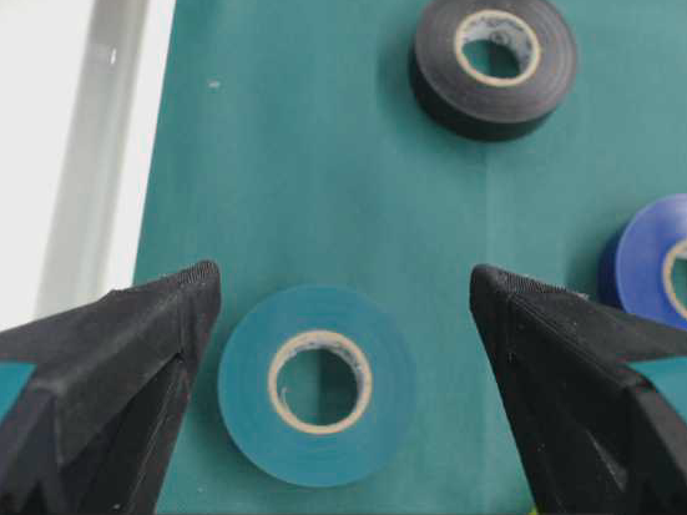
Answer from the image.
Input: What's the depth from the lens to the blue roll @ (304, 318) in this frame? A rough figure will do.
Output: about 0.29 m
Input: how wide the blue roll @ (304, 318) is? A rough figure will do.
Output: about 0.07 m
